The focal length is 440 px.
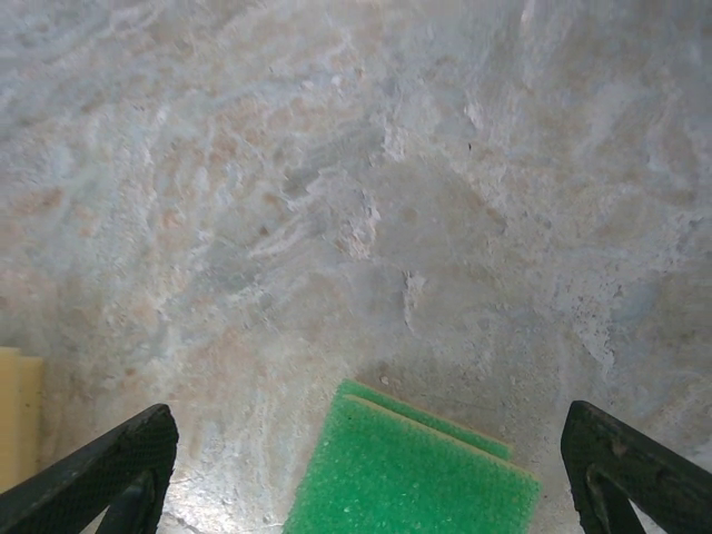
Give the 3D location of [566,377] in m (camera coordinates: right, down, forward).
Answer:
(0.082, 0.044, 0.172)

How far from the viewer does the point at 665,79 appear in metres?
0.19

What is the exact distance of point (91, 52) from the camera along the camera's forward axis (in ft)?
0.88

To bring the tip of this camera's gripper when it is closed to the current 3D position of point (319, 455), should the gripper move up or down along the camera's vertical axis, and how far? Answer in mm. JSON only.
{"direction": "down", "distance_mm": 28}

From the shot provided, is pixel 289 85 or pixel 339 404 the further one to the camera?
pixel 289 85

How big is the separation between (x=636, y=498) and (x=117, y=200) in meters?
0.25

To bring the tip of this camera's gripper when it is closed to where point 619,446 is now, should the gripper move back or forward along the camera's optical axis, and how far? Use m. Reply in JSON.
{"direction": "back", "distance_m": 0.020}

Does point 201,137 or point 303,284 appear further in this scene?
point 201,137

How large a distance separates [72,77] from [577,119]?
290mm

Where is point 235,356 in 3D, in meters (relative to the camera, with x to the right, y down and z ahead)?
(-0.058, 0.041, 0.201)

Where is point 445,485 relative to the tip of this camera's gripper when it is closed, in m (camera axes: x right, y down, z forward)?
(0.024, 0.032, 0.038)

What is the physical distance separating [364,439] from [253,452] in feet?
0.23

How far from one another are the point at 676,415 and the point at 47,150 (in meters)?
0.34

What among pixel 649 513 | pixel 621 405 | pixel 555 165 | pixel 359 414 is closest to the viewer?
pixel 649 513

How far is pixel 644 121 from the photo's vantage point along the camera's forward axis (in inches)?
7.51

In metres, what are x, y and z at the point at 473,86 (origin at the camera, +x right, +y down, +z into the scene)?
(0.055, -0.089, 0.211)

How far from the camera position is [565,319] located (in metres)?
0.18

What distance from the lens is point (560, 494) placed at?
6.38 inches

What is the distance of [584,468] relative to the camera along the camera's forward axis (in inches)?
3.37

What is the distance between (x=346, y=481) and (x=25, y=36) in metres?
0.34

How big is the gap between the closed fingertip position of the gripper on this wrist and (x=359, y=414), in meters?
0.05

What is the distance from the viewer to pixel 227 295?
0.686ft

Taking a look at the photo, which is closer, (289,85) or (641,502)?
(641,502)

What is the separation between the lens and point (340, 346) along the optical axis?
0.19 m

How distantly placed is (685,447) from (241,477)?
0.573ft

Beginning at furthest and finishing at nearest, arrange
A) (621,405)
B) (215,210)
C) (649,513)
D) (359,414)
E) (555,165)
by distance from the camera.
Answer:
(215,210), (555,165), (621,405), (359,414), (649,513)

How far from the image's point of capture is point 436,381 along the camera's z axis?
18.1 centimetres
